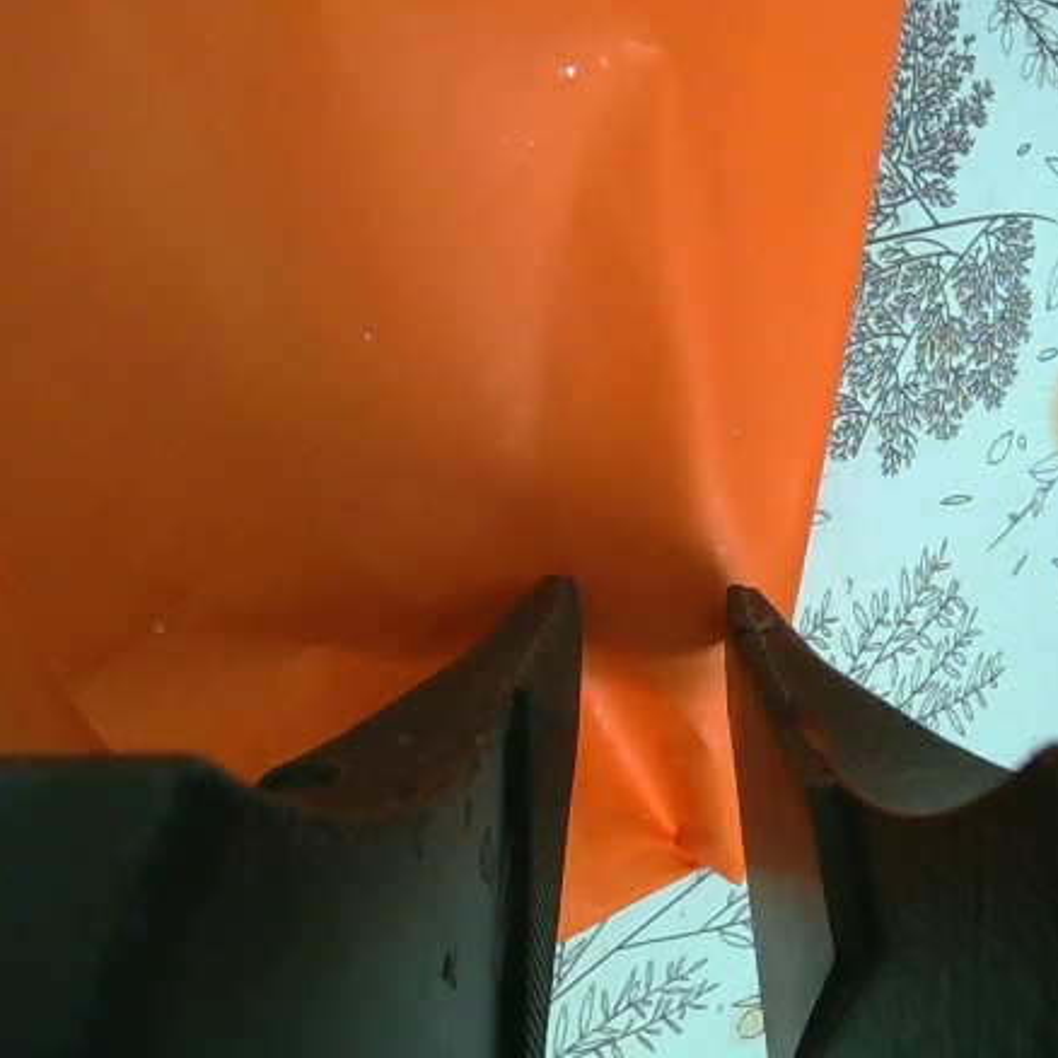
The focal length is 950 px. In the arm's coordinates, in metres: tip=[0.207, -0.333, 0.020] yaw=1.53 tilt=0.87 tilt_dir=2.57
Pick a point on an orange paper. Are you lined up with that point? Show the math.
Orange paper: pixel (368, 262)
Spot straight below the gripper: (635, 592)
Offset right in the image ≈ -0.040 m
Offset up in the image ≈ 0.051 m
Image right, in the arm's axes = (cos(yaw), sin(yaw)) = (cos(1.53), sin(1.53)) = (0.041, 0.999)
Image up, in the arm's axes = (-sin(yaw), cos(yaw)) = (-0.999, 0.041)
Move = offset right × image right + offset up × image up = -0.040 × (0.041, 0.999) + 0.051 × (-0.999, 0.041) = (-0.053, -0.038) m
New position = tip + move = (0.207, -0.333) + (-0.053, -0.038) = (0.154, -0.371) m
Length of the move = √((-0.053)² + (-0.038)²) = 0.065 m
Lined up (within 0.02 m)? 0.065 ≥ 0.02, so no
